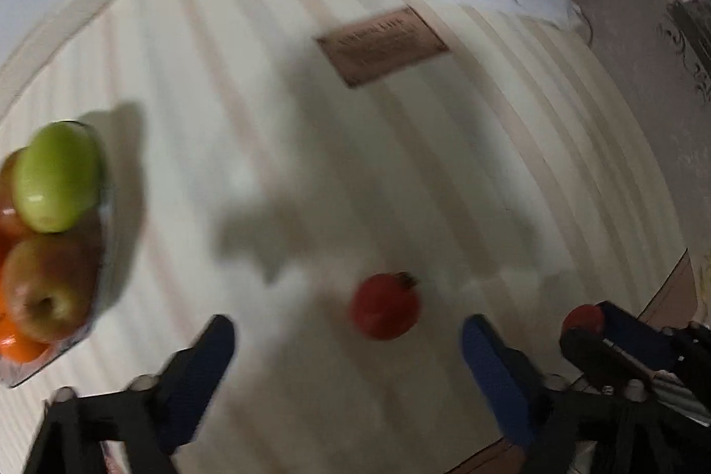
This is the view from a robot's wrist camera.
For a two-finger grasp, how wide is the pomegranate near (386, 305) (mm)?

33 mm

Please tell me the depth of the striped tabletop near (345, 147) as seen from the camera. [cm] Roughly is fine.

17 cm

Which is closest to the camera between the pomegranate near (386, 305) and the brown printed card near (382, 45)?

the pomegranate

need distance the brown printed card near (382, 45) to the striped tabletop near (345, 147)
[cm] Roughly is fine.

8 cm

